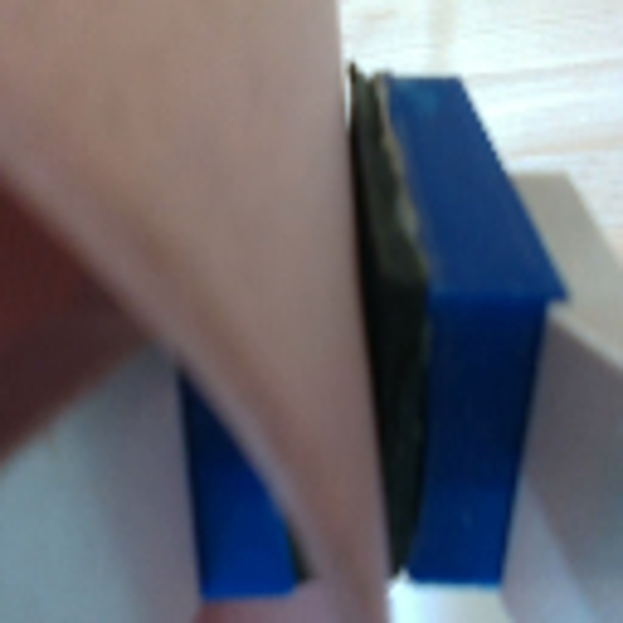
The surface at <513, 90> is how far from the camera?
0.324 m
How long would a straight line from the surface at <508, 36> to the surface at <591, 143> be?
0.069 m
how far away is the surface at <396, 36> from the camera in this shot
0.311 m
How much distance separates the camera from the surface at <518, 75>?
0.321 m
